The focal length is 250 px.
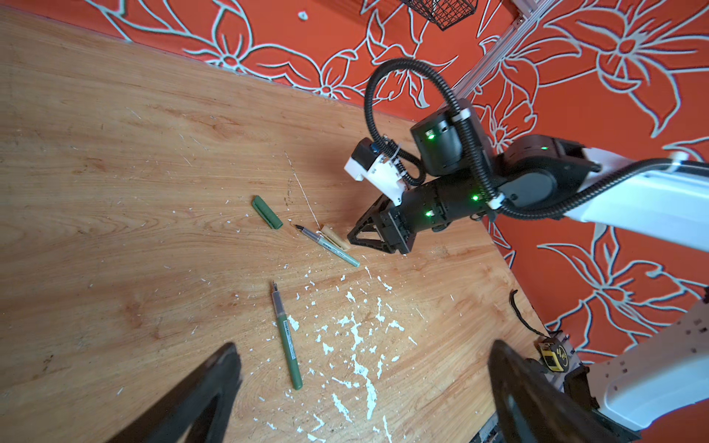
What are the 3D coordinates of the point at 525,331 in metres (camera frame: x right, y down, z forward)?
(0.388, 0.257, 0.579)

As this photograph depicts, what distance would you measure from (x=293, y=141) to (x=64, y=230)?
0.332m

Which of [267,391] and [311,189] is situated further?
[311,189]

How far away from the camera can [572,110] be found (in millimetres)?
636

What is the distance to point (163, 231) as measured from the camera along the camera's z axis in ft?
0.979

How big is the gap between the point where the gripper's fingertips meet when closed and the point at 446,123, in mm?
223

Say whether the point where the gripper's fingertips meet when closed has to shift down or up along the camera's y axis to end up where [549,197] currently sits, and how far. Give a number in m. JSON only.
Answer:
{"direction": "up", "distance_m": 0.066}

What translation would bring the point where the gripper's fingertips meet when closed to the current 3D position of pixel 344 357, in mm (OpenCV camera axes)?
(-20, 131, 241)

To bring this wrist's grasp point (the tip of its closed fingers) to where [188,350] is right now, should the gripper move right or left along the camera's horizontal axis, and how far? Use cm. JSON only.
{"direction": "left", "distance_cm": 17.7}

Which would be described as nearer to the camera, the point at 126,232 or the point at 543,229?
the point at 126,232

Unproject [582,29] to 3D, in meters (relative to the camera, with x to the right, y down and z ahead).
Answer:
(0.552, -0.426, 0.610)

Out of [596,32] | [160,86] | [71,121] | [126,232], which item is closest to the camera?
[126,232]

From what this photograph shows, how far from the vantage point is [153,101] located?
1.247 feet

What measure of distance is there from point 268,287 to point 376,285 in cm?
17.8

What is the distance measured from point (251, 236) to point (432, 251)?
376 mm

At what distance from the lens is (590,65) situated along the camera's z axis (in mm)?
604

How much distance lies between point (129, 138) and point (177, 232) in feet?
0.476

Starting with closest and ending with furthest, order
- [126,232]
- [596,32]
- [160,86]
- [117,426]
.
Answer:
[117,426] < [126,232] < [160,86] < [596,32]

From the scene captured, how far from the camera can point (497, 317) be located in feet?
1.810

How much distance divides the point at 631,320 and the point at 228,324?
2.769ft

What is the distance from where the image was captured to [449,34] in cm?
65.9

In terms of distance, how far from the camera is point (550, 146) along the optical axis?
0.803 ft

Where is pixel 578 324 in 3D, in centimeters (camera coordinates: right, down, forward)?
(57.7, 27.2, 65.4)

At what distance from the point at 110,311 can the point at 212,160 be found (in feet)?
0.714

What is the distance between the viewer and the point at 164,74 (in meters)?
0.416

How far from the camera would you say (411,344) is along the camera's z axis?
401mm

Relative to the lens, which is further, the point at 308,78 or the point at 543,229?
the point at 543,229
